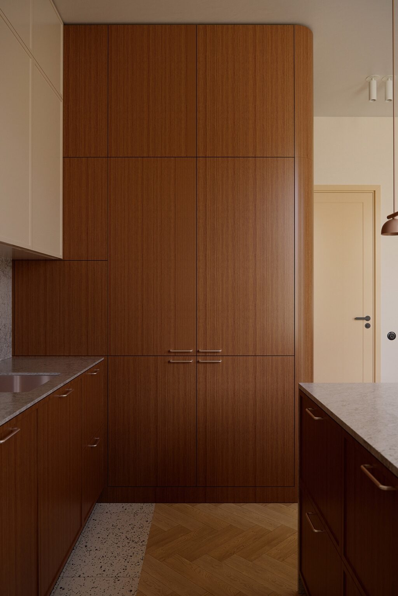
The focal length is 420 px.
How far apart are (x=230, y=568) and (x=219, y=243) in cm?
181

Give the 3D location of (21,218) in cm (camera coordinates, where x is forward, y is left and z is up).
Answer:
(208, 88, 40)

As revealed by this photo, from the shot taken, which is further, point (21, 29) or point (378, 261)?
point (378, 261)

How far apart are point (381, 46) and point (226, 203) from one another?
1.58m

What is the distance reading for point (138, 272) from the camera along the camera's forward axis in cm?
274

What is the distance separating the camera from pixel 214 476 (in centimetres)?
274

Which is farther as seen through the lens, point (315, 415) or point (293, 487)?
point (293, 487)

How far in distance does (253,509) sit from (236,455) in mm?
338

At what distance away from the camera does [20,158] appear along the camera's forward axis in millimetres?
2064

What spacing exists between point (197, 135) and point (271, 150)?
1.61ft

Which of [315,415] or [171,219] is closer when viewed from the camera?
[315,415]

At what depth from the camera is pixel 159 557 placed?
215 cm

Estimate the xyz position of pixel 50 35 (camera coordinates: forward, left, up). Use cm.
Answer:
(247, 87, 154)

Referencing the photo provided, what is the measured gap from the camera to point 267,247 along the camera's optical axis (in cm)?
273

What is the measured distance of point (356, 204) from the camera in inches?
159

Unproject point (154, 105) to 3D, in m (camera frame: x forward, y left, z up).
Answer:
(2.73, 0.29, 1.25)

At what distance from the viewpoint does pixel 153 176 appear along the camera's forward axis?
2732 mm

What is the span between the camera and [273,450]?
274 centimetres

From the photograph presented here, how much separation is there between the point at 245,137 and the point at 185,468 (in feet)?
7.19

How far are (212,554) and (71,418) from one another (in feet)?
3.37

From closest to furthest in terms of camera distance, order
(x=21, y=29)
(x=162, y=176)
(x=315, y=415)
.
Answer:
(x=315, y=415)
(x=21, y=29)
(x=162, y=176)

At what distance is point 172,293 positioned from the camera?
8.96 feet

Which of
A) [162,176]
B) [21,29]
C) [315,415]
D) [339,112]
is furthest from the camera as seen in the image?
[339,112]
